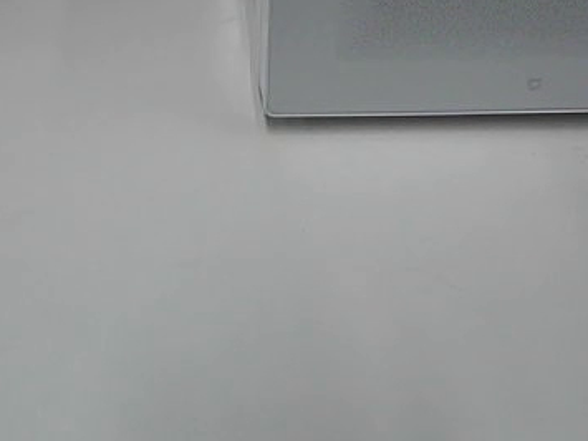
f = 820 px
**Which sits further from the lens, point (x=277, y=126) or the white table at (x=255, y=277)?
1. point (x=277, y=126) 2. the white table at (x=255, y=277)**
1.

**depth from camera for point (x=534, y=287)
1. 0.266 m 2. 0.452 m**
2.

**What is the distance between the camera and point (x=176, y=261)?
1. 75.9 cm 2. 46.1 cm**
2.

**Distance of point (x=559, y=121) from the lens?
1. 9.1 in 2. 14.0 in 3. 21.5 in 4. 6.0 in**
3.

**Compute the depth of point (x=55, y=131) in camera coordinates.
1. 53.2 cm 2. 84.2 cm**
1.

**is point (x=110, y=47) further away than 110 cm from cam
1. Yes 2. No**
2.

